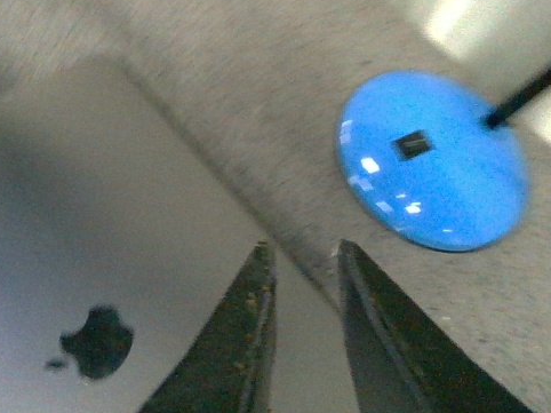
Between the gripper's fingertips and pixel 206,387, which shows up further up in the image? the gripper's fingertips
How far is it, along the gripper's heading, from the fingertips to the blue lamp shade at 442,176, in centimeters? 16.3
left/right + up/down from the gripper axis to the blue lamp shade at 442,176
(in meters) right: 0.106 / down: 0.085
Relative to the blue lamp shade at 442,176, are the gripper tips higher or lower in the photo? lower
